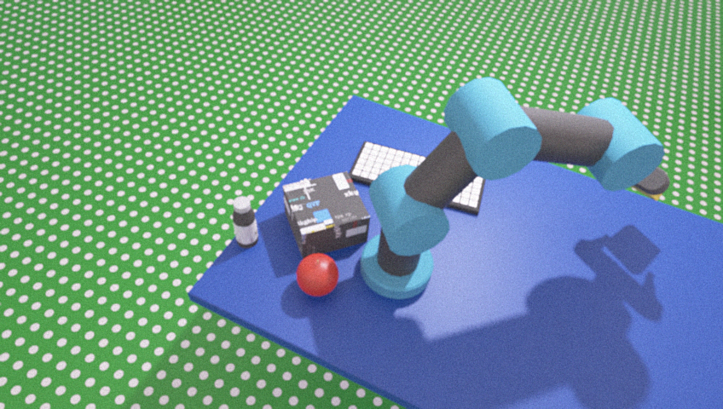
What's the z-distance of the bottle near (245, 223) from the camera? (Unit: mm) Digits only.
960
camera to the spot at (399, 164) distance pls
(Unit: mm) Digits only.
1183
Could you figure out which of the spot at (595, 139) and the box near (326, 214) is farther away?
box near (326, 214)
